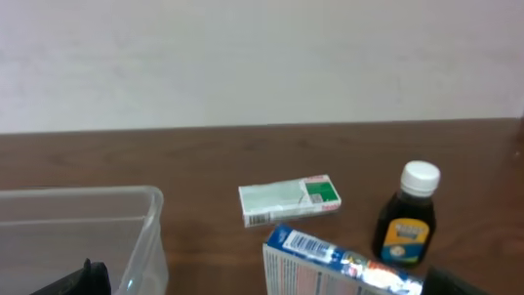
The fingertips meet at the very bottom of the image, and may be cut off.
Check whether the white cap at 420,174 sits less than 4 in away from the jaw tips.
Answer: no
